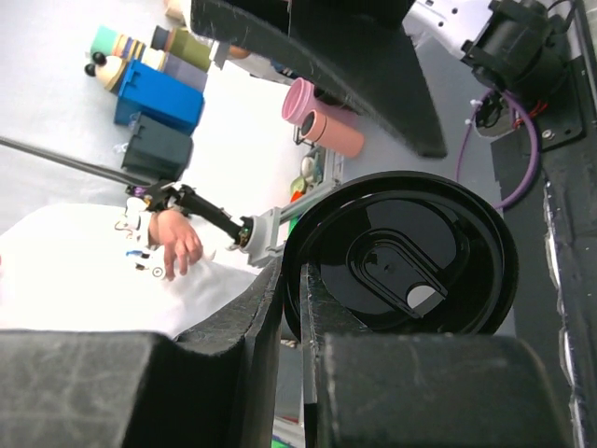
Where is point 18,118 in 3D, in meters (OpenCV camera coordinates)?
(-1.499, -0.543, 1.893)

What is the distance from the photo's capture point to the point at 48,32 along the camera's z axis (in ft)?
6.57

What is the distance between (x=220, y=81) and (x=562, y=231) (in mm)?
2259

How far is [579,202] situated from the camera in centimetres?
41.3

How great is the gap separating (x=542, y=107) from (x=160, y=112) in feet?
6.67

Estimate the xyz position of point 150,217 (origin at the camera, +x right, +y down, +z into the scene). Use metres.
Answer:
(-0.356, -0.010, 0.842)

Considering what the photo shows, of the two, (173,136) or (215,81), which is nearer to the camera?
(173,136)

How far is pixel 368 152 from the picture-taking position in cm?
80.9

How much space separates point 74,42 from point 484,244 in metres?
2.58

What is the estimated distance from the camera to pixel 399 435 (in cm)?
2.9

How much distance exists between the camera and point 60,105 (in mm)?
1994

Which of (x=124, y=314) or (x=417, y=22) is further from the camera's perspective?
(x=124, y=314)

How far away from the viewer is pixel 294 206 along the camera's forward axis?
3.217 feet

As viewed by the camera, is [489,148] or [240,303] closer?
[240,303]

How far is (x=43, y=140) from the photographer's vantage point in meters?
1.94

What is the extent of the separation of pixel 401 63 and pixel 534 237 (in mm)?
379

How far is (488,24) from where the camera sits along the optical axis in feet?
1.33

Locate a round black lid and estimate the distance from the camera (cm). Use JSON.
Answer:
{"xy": [410, 253], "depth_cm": 15.1}
